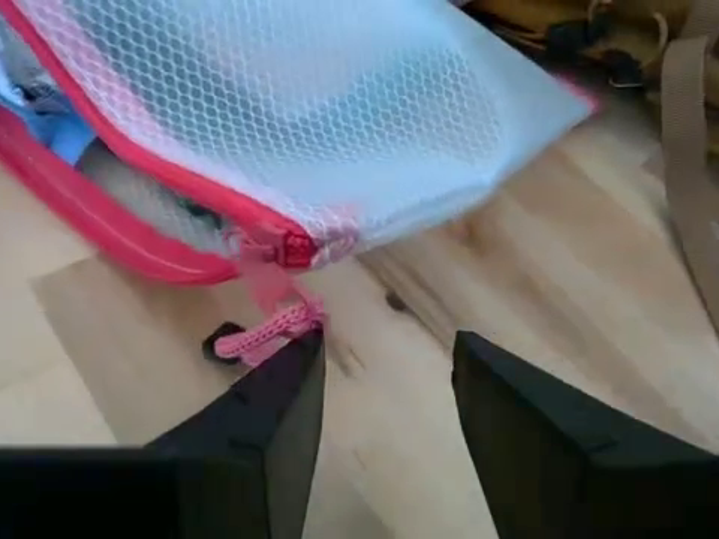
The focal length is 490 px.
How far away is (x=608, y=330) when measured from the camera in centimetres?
18.5

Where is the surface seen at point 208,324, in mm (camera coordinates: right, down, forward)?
(-48, 17, 152)

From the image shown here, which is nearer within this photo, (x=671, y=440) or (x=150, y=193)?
(x=671, y=440)

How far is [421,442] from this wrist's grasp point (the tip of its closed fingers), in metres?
0.05

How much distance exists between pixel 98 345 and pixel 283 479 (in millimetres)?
100

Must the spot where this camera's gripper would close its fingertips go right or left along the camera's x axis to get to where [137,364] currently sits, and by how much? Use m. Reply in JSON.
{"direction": "left", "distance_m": 0.072}

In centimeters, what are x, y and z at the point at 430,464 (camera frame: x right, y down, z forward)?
(2.1, 5.7, 14.2)

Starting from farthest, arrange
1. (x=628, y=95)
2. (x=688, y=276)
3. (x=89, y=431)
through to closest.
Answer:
(x=628, y=95) > (x=688, y=276) > (x=89, y=431)

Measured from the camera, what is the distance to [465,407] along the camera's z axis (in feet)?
0.32

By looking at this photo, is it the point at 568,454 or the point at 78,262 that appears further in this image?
the point at 78,262

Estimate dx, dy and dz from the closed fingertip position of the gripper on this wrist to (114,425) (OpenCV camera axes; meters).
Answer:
(-0.074, 0.024, 0.019)

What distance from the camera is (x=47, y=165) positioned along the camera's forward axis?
0.537 feet

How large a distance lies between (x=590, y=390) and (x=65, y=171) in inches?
7.74

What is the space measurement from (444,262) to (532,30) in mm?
166

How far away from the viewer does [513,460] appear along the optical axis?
7.8cm

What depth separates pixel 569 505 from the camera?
6.2cm

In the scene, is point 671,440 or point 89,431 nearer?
point 671,440

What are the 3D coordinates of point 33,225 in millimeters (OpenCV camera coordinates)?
(-109, -15, 157)

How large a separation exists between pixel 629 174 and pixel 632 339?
10.2cm

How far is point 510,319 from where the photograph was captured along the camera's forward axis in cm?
17.8

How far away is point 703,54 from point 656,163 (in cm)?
5.4

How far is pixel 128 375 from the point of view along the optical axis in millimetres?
137

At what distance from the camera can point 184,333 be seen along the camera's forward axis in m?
0.15

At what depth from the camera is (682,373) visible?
0.592 feet

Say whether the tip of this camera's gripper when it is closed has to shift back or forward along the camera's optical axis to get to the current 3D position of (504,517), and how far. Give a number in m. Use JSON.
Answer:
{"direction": "back", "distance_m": 0.028}

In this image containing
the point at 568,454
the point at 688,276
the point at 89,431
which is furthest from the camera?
the point at 688,276

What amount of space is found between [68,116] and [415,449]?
161 mm
